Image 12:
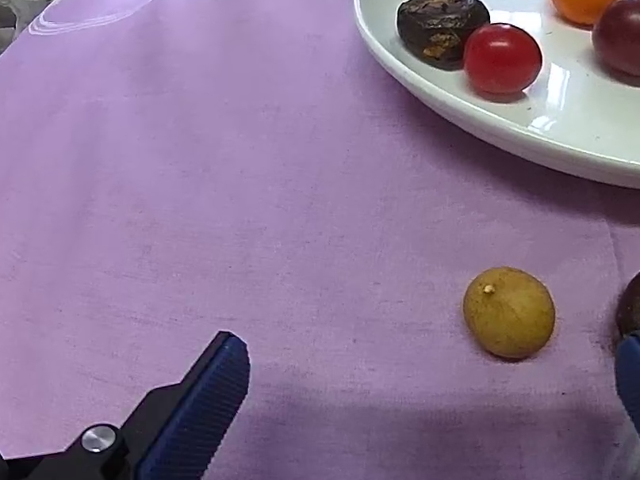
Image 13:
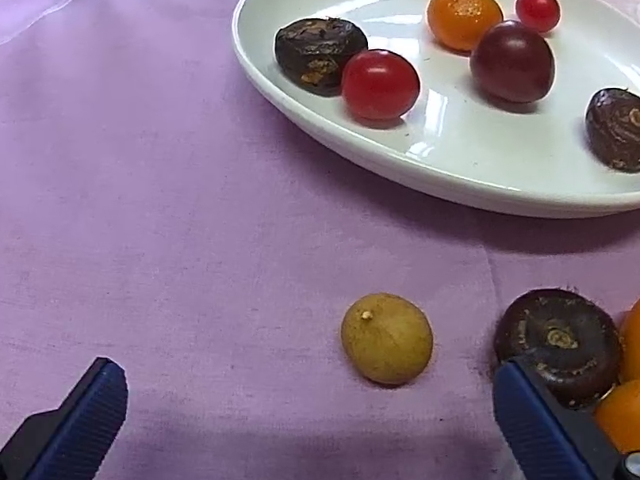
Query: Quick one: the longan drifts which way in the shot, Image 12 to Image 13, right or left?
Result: left
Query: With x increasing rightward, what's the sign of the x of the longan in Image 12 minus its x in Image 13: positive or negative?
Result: positive
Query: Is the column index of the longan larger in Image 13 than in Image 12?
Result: no
